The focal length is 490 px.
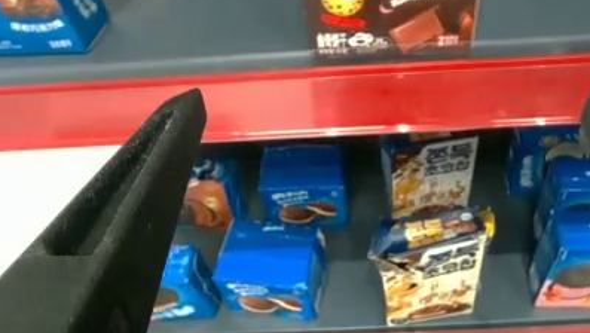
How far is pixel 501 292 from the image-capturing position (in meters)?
0.562

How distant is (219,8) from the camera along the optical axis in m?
0.313

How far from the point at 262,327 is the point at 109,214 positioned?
51.4cm

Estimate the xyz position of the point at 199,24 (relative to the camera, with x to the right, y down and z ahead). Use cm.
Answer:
(-5.8, -8.8, 30.3)

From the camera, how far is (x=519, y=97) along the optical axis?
0.847 ft

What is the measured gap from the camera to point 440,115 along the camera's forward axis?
0.269 meters

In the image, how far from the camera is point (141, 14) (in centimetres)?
32.1

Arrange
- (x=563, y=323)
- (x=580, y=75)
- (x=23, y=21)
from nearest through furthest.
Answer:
1. (x=580, y=75)
2. (x=23, y=21)
3. (x=563, y=323)

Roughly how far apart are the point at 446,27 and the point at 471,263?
308 millimetres

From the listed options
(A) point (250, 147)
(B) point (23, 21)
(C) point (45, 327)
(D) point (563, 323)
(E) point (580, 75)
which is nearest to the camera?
(C) point (45, 327)

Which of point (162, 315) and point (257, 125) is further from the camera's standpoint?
point (162, 315)

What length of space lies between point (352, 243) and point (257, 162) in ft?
0.563

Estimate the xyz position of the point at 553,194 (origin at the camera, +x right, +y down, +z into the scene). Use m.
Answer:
(0.289, 0.031, 0.514)

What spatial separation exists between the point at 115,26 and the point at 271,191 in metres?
0.317

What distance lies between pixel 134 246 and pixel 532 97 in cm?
23.7

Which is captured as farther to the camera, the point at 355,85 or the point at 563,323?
the point at 563,323

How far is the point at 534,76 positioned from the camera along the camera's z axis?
0.252 metres

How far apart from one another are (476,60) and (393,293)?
0.314 meters

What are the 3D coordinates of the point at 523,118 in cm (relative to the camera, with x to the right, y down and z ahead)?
(13.1, -2.8, 26.3)

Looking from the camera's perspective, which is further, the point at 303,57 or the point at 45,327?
the point at 303,57

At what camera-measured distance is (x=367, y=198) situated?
66.4cm

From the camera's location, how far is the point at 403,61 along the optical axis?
259 mm

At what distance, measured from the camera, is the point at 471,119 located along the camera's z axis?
26.8 centimetres
